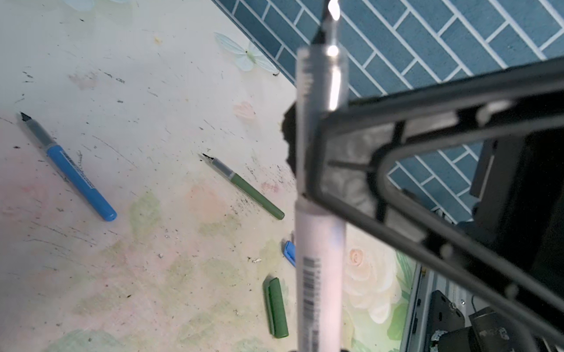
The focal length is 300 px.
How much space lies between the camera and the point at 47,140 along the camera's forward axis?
0.990 ft

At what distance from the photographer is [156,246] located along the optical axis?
300 millimetres

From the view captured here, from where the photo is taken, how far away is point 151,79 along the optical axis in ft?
1.35

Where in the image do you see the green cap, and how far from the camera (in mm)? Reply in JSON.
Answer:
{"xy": [276, 305], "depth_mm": 313}

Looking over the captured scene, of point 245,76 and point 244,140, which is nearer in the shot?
point 244,140

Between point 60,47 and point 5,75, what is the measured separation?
0.216 ft

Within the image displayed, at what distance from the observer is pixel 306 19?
1.917ft

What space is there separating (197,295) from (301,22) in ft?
1.66

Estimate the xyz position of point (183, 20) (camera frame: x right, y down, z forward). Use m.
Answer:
(-0.154, -0.231, 0.511)

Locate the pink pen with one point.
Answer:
(319, 270)

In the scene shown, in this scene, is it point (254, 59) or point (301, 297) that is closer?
point (301, 297)

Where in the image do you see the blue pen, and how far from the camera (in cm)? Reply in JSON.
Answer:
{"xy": [75, 173], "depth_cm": 29.6}

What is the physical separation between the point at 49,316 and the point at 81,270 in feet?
0.12

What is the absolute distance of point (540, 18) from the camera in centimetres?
40.4

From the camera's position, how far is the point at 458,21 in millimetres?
457

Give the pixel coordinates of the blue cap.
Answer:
(289,253)

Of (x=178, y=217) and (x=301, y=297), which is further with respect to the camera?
(x=178, y=217)

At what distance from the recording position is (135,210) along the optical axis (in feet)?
1.02

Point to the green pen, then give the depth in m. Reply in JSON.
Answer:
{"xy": [251, 192], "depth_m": 0.380}

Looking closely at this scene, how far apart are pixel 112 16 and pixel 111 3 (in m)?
0.02

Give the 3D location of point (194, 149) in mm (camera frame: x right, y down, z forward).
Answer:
(-104, -29, 384)

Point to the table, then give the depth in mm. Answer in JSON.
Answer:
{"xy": [40, 292], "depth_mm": 244}

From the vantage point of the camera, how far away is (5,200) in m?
0.27
